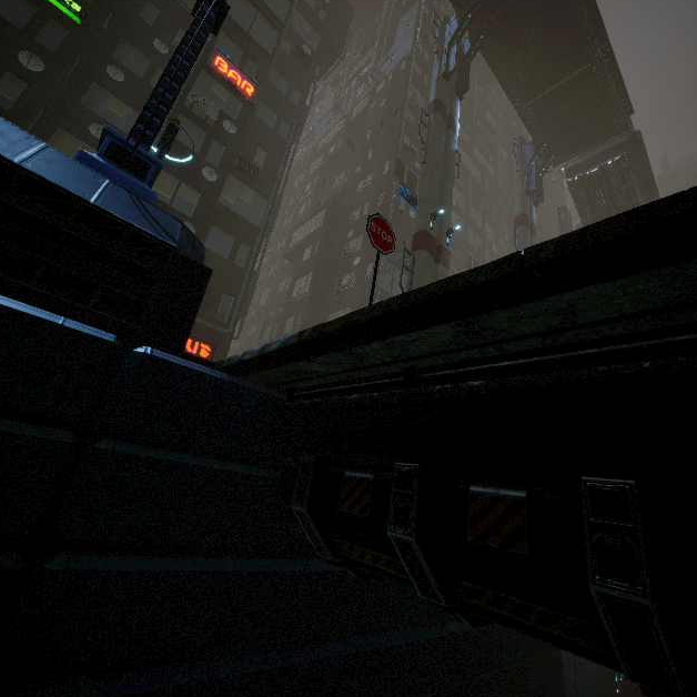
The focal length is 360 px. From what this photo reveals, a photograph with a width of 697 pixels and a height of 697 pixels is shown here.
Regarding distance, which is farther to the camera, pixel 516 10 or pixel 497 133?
pixel 497 133

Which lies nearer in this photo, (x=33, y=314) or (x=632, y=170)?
(x=33, y=314)

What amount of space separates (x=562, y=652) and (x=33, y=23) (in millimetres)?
24538

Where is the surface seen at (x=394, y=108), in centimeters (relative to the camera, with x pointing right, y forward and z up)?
(364, 2819, 1920)

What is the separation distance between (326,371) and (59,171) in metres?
3.72

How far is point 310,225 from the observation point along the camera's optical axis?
2818 centimetres

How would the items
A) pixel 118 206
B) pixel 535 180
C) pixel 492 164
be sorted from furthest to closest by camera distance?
pixel 492 164, pixel 535 180, pixel 118 206

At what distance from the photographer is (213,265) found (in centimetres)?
1633

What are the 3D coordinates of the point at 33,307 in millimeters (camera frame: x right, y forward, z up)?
(-2749, 3086, 361)

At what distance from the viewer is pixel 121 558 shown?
3.19 m

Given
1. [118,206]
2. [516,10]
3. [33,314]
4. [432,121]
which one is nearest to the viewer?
[33,314]

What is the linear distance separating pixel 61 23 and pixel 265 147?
29.7 ft

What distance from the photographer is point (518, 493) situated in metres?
2.28

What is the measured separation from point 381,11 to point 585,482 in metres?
53.8

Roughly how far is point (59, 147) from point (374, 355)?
16.6m

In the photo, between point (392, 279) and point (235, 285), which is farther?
point (392, 279)

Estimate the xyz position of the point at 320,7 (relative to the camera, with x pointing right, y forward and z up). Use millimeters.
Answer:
(-2038, 25095, 24306)

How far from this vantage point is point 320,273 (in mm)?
24542

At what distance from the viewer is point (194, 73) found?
15.7 metres

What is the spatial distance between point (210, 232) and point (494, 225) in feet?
108

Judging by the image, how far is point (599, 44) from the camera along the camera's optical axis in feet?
72.5

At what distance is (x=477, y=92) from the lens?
42.8 metres

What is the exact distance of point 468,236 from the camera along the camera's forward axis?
114ft
